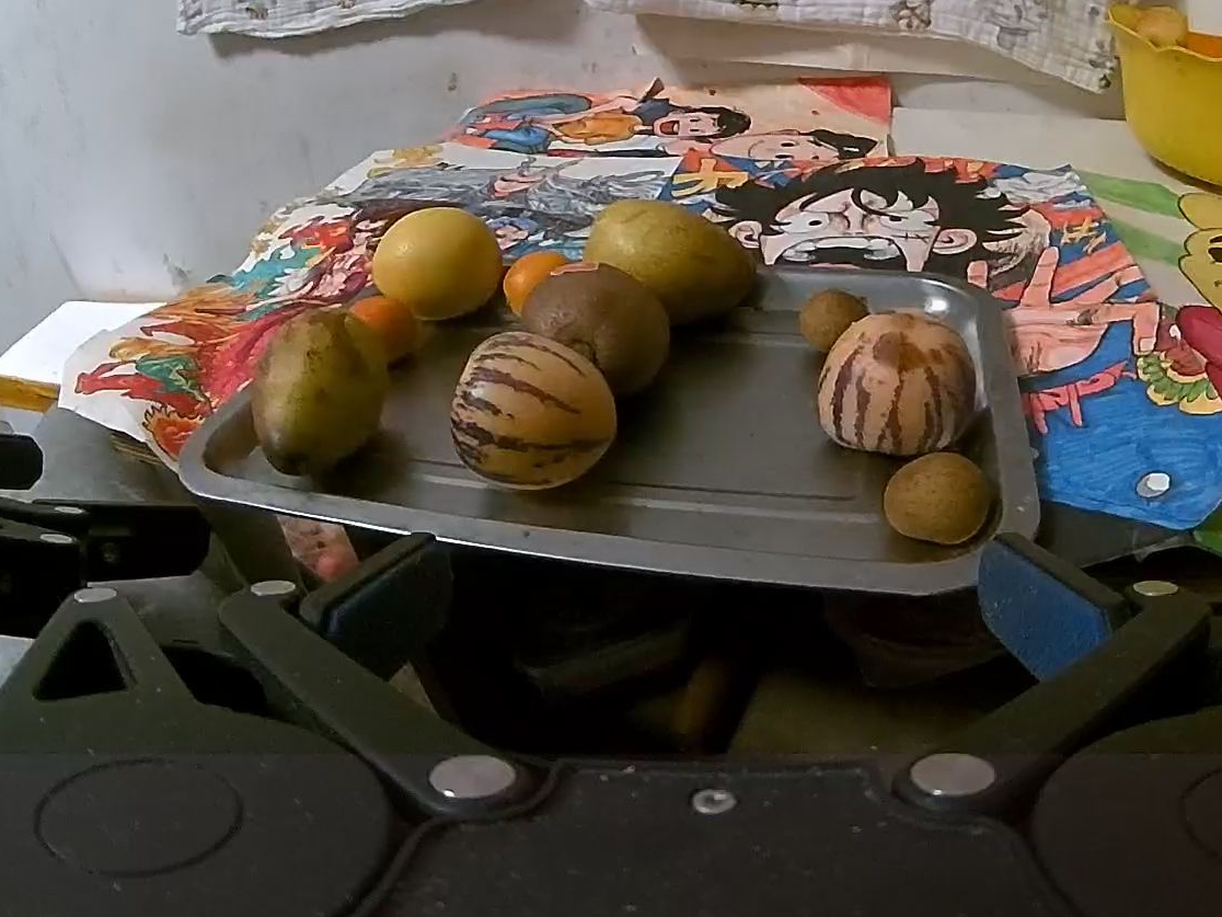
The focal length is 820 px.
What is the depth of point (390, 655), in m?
0.10
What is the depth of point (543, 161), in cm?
58.0
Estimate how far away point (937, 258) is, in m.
0.41
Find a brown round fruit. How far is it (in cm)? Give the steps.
Location: (938, 500)
Edges: (929, 541), (945, 452)
Size in pixels = sqrt((945 - 929)^2 + (541 - 452)^2) = 90 px
Physical size: about 2.5 cm
Distance = focal length * physical size / size in pixels = 820 * 2.5 / 90 = 22.8 cm
